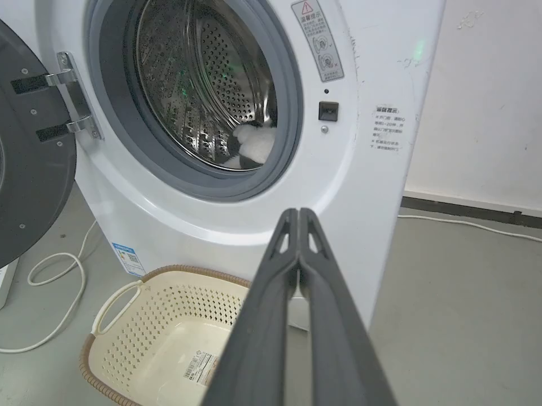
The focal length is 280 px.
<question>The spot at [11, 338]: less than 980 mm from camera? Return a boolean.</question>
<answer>true</answer>
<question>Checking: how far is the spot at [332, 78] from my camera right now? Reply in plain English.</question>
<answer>It's roughly 318 mm from the lens.</answer>
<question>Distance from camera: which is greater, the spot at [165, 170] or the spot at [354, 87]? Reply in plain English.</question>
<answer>Probably the spot at [165, 170].</answer>
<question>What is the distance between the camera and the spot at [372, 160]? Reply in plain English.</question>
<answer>322 mm, roughly.</answer>
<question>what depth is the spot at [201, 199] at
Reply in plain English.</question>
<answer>That's 490 mm.</answer>
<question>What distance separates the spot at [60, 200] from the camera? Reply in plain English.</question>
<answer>Somewhere near 506 mm.</answer>
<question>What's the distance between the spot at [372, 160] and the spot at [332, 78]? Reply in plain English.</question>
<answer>Estimated: 104 mm.</answer>
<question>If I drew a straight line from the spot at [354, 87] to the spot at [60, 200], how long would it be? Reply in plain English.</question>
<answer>About 513 mm.</answer>
